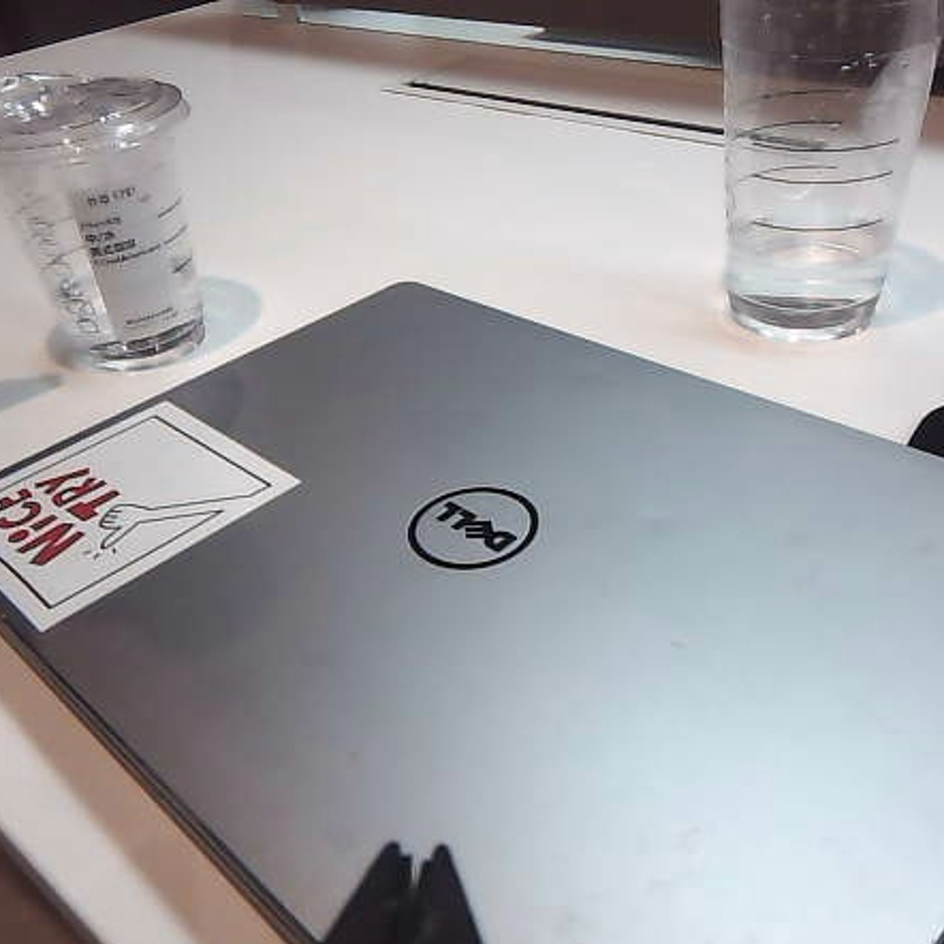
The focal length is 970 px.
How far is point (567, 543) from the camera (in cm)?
28.4
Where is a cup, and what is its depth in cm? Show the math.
Location: (75, 148)
Edge pixels: (62, 75), (84, 363)
Span in the image = sqrt((84 - 62)**2 + (363 - 75)**2) = 289 px
True span ~ 12.1 cm
Depth = focal length * true span / span in the image = 970 * 12.1 / 289 = 40.6 cm
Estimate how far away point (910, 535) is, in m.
0.273
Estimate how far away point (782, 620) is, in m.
0.252
